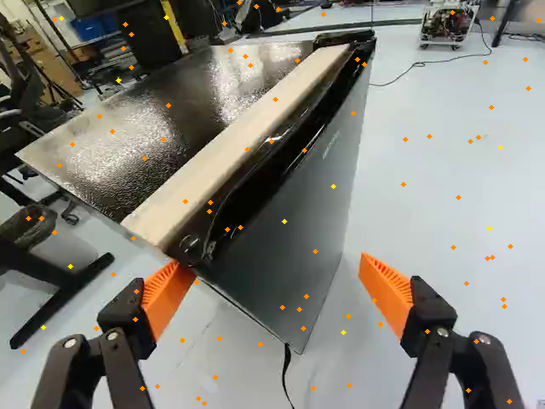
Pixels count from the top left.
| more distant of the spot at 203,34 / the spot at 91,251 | the spot at 203,34 |
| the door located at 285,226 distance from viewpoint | 0.234 m |
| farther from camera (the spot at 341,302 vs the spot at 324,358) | the spot at 341,302 |
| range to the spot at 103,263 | 1.068 m |
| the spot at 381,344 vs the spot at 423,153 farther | the spot at 423,153 |
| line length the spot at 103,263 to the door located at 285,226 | 1.291 m |
